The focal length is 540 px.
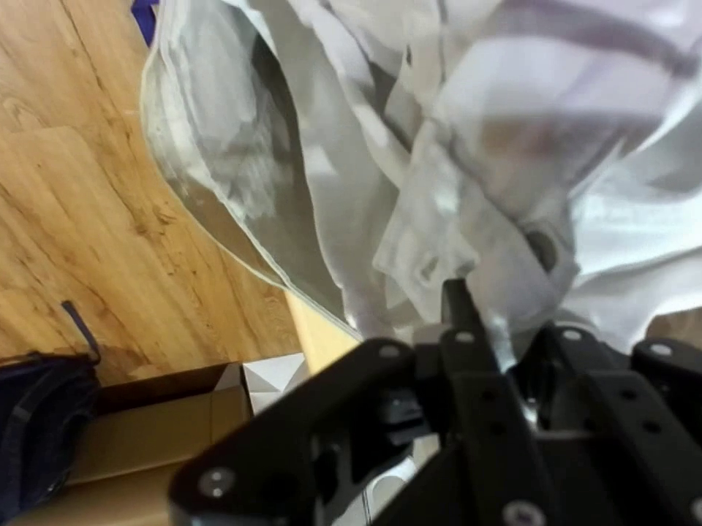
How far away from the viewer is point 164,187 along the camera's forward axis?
1.25 m

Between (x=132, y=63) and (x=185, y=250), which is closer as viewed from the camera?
(x=132, y=63)

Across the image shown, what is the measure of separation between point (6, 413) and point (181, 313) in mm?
514

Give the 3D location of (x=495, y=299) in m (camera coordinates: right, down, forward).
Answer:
(0.038, 0.010, 0.139)

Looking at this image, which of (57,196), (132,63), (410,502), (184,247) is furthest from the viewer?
(184,247)

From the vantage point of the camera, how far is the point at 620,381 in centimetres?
9.8

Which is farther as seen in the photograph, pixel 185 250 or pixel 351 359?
pixel 185 250

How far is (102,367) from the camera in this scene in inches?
67.33

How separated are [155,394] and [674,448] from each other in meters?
1.92

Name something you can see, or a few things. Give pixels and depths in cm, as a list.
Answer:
- dark backpack (14,432): 145.5 cm

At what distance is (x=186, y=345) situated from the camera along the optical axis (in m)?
1.70

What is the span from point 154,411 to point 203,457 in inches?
70.05

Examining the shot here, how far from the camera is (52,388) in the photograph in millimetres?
1560

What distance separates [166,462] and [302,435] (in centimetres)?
167.5

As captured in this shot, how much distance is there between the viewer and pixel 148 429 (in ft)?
5.49

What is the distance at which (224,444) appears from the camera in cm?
9.3

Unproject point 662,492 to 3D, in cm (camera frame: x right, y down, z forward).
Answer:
(4.3, 3.2, 7.0)

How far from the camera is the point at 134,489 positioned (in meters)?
1.55
